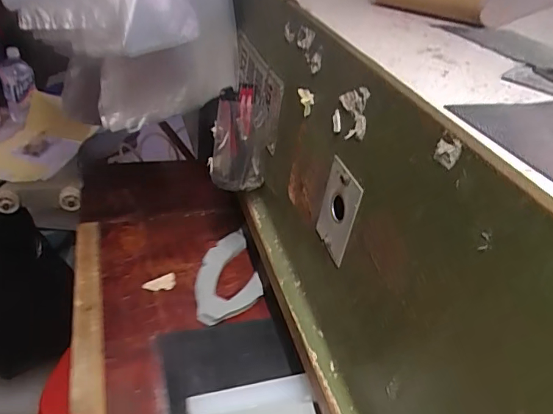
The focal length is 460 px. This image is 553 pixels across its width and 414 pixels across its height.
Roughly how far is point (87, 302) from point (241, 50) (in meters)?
0.439

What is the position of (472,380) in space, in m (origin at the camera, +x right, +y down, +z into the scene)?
(0.122, 0.109, 0.299)

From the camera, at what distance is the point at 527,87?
38.8cm

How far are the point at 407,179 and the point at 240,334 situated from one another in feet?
1.080

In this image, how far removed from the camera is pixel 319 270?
513 millimetres

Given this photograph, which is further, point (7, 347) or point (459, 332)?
point (7, 347)

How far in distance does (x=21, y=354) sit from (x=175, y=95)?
0.715 m

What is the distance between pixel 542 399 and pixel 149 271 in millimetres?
520

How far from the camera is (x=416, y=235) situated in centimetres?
33.8

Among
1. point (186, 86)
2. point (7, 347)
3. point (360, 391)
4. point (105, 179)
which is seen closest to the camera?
point (360, 391)

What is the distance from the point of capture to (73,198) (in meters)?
0.819

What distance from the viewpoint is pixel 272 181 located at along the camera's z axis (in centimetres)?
63.4

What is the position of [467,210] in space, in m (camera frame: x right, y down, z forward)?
(0.114, 0.002, 0.285)

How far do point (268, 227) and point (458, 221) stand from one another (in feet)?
1.205

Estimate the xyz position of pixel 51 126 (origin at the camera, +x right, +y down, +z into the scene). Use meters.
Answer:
(-0.630, -0.225, 1.257)

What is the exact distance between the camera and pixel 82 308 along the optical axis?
22.06 inches

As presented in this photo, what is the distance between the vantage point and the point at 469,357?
30.1cm

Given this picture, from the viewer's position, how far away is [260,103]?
625 mm

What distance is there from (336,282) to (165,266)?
0.973ft

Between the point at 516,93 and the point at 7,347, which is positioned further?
the point at 7,347

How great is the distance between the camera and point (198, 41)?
0.572m

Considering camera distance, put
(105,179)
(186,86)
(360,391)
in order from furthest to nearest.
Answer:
1. (105,179)
2. (186,86)
3. (360,391)

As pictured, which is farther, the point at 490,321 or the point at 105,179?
the point at 105,179
